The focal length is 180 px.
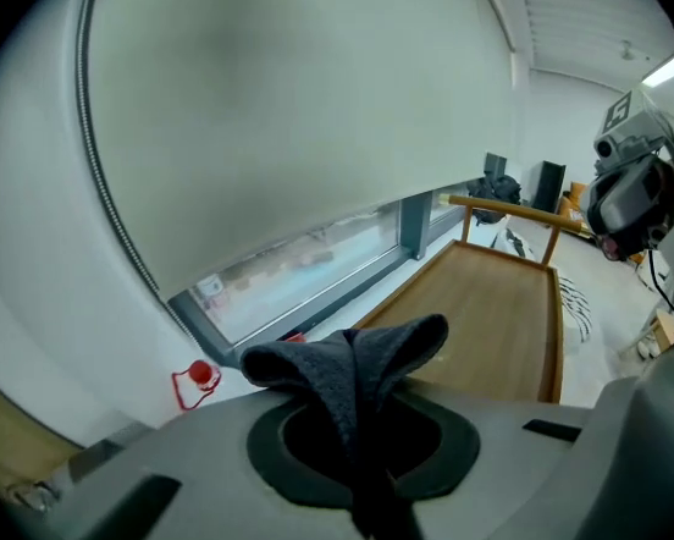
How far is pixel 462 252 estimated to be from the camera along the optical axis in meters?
0.44

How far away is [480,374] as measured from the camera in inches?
7.08

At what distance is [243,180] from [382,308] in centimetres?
31.9

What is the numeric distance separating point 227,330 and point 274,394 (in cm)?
63.9

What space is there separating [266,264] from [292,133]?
0.46 m

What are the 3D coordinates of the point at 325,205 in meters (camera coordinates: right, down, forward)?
(-0.026, -0.140, 0.394)

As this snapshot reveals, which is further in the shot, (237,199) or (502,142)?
(502,142)

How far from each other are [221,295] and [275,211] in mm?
470

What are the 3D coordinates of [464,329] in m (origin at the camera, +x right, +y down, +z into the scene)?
(0.203, 0.094, 0.246)

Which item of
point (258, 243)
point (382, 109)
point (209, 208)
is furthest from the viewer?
point (382, 109)

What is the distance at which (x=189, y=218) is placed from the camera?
0.816 ft

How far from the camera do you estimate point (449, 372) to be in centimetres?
19.6

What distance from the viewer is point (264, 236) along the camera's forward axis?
336 millimetres

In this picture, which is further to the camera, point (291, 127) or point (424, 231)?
point (424, 231)

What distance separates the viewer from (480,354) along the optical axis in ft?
0.67

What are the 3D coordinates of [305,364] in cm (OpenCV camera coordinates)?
(-1.4, 4.1, 7.5)

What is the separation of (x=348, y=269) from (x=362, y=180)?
42.9cm

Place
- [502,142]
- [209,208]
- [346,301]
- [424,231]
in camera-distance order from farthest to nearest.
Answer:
[502,142], [424,231], [346,301], [209,208]

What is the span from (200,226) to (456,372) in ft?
1.42

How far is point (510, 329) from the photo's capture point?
21.8 cm

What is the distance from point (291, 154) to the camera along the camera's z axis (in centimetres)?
31.0

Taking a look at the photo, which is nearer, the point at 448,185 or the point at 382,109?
the point at 382,109

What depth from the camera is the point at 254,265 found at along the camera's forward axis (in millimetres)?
651
